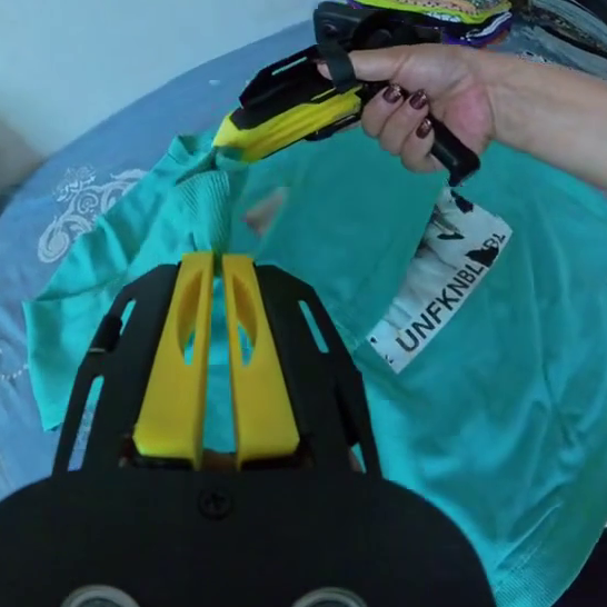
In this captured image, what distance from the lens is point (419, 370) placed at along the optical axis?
435 millimetres

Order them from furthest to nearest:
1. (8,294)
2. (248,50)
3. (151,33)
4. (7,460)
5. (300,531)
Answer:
(248,50) > (151,33) > (8,294) > (7,460) > (300,531)

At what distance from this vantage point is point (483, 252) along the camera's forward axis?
0.507m

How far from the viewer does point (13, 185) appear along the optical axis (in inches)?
28.48

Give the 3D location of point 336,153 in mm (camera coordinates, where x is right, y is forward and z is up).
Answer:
(79, 603, 301)

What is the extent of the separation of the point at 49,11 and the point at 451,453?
143.7 cm

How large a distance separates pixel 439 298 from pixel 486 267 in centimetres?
11.4

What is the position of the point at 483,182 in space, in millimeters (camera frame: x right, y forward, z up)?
(367, 550, 218)

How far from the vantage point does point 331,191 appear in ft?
1.863

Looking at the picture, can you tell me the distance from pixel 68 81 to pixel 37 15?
0.881 ft

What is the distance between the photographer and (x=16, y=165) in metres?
0.701

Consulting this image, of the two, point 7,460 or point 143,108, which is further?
point 143,108

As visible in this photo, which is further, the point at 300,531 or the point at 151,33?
the point at 151,33

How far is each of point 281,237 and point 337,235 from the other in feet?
0.313

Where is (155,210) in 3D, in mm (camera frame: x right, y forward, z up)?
(-312, 591, 198)

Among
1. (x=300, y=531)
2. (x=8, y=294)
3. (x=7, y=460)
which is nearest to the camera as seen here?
(x=300, y=531)

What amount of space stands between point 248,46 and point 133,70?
477 millimetres

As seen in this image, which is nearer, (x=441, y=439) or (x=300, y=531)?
(x=300, y=531)

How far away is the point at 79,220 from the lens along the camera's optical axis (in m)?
0.618

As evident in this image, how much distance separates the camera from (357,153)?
1.965 feet

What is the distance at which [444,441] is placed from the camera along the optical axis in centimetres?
38.8

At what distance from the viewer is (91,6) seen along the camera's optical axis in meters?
0.531

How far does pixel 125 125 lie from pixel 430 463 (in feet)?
3.785
